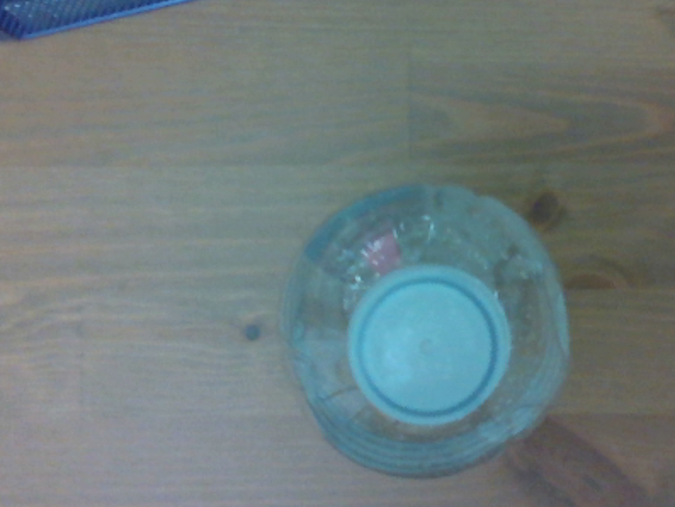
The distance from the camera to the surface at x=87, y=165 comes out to 0.38 m.
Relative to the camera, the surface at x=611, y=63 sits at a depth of 0.37 m.
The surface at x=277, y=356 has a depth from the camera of 0.38 m.
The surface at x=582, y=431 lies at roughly 0.37 m from the camera.
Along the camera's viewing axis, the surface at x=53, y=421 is 0.38 m out.
